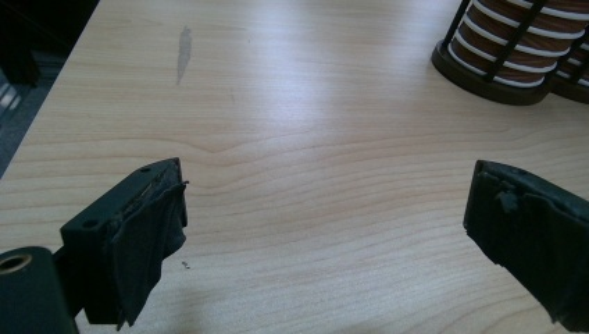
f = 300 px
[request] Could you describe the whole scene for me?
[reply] Two dark, worn-looking gripper fingers reach in from the left and right over a pale wooden-looking table. The middle of the table is mostly clear, apart from a few marks. At the top right stand round objects with dark frames and brown and white bands, partly cut off by the edge of the photo.
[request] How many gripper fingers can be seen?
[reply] Two
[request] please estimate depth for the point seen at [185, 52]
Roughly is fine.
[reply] 23cm
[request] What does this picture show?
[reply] It shows a light wood-grain tabletop seen between two dark gripper fingers, with dark-framed, brown-and-white striped objects at the top right.
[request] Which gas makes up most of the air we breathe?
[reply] Nitrogen
